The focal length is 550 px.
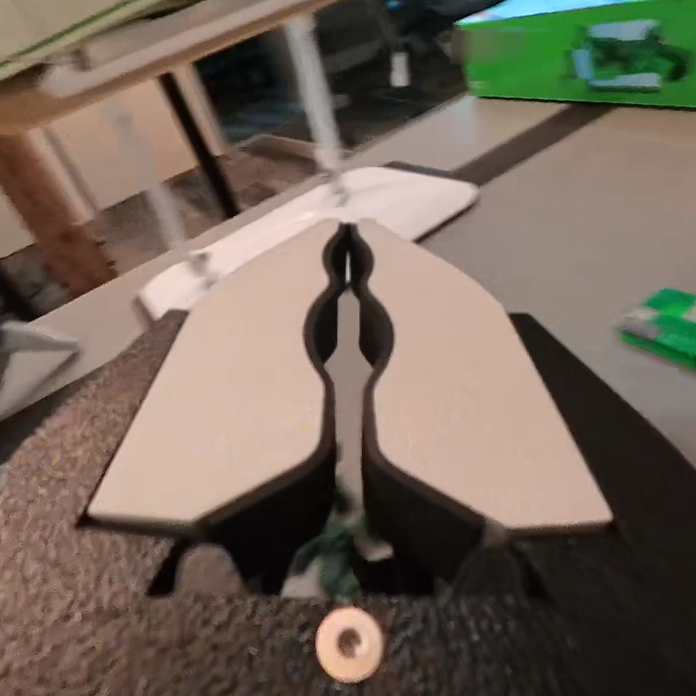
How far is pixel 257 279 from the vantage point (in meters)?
0.10

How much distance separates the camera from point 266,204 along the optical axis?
49.3 centimetres

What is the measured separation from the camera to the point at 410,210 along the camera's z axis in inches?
14.89

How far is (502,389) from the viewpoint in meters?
0.08

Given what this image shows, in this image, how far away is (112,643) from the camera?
54mm

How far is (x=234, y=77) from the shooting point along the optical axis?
3.66 m

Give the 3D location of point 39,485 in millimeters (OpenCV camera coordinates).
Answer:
(-38, 16, 70)

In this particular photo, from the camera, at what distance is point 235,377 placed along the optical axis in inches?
3.30

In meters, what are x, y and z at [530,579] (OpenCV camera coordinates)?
(0.020, 0.024, 0.064)

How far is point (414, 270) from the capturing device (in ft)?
0.35

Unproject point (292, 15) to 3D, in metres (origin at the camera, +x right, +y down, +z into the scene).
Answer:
(-0.035, -0.209, 0.313)

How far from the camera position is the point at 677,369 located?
8.16 inches
